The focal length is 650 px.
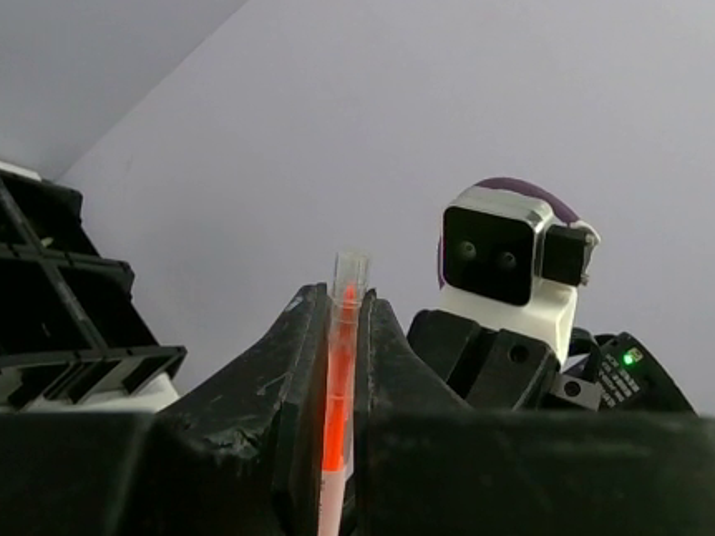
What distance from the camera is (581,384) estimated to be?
0.25 m

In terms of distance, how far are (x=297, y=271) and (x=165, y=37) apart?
351 mm

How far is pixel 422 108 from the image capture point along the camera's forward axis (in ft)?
2.63

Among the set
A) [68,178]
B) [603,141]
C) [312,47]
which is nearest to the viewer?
[603,141]

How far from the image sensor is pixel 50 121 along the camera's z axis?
0.84m

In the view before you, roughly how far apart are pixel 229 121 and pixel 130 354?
1.226ft

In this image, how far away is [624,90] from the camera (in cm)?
73.3

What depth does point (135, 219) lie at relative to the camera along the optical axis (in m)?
0.90

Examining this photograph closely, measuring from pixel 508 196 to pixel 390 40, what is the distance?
605 mm

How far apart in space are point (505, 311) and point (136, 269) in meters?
0.72

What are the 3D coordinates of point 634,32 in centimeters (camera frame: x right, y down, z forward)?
(32.2, -27.3, 73.4)

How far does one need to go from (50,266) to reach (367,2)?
507 mm

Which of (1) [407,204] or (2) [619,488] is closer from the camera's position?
(2) [619,488]

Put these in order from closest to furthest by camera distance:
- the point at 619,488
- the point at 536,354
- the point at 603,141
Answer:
the point at 619,488 < the point at 536,354 < the point at 603,141

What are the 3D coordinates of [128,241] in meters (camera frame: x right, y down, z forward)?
(-0.314, -0.037, 0.898)

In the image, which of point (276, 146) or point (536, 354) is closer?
point (536, 354)

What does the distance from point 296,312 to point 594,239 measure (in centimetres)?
18.0

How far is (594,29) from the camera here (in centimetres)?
74.8

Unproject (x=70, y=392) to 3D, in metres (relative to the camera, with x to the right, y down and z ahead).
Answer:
(-0.262, 0.113, 0.602)

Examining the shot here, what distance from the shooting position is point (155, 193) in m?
0.89

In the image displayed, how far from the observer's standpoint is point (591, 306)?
72.7 cm

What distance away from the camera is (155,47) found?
2.757 feet

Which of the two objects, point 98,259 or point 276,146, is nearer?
point 98,259
